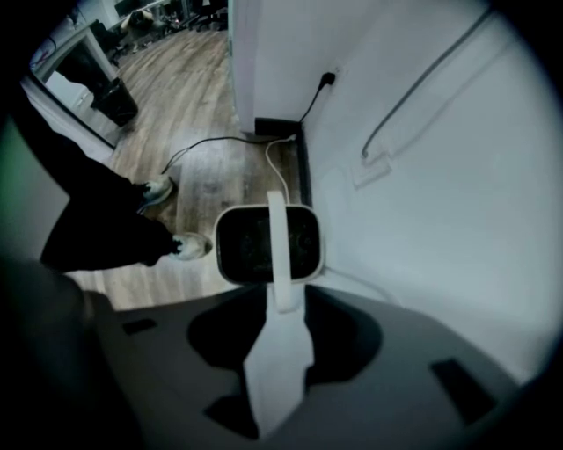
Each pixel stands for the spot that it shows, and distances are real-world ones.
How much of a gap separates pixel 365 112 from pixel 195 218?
0.607 m

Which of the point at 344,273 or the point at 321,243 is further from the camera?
the point at 321,243

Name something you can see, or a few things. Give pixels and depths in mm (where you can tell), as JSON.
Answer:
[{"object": "wall socket", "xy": [338, 71]}, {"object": "wood floor", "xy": [190, 114], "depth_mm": 490}, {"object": "container", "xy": [268, 244]}]

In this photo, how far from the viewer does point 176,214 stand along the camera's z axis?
45.4 centimetres

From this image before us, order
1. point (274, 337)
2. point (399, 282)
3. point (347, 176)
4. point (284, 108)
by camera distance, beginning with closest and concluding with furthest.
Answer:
point (399, 282)
point (347, 176)
point (274, 337)
point (284, 108)

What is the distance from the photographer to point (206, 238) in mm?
470

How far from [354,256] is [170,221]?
647 mm

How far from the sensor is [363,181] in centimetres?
21.9

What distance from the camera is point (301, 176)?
1.748 feet

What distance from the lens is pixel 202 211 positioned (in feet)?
1.558

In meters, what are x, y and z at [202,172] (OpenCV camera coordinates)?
(-0.336, -0.210, 0.484)

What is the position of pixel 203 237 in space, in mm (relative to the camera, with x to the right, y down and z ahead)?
(-307, 58, 465)

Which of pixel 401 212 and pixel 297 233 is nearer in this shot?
pixel 401 212

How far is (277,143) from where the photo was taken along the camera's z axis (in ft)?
1.811

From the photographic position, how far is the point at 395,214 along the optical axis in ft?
0.518

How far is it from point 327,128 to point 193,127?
0.624 m

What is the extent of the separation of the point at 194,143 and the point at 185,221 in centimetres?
35.6

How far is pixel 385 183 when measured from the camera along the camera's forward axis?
171mm
